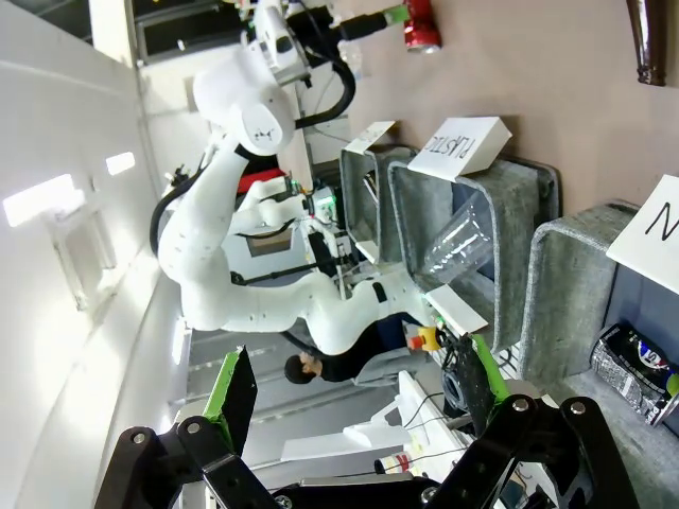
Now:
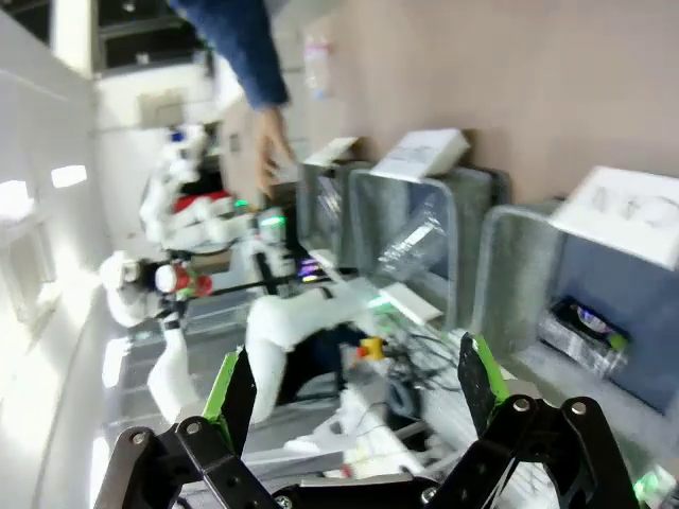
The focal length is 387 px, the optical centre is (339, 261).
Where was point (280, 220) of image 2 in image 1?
[331, 200]
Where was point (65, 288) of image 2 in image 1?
[125, 273]
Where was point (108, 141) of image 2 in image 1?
[159, 125]
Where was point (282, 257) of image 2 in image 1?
[338, 236]
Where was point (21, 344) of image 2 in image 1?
[82, 332]
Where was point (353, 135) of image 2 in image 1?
[392, 118]
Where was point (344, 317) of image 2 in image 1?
[397, 308]
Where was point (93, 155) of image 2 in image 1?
[144, 141]
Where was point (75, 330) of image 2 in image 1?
[139, 312]
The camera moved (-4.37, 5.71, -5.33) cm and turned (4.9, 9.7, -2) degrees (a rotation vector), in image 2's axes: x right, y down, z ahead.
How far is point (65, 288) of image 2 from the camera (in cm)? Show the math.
In image 1: (125, 273)
Lens distortion: too large to triangulate
Depth by eye ≈ 315.4 cm
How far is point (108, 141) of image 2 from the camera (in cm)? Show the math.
In image 1: (159, 125)
Lens distortion: too large to triangulate
Depth by eye ≈ 502.2 cm
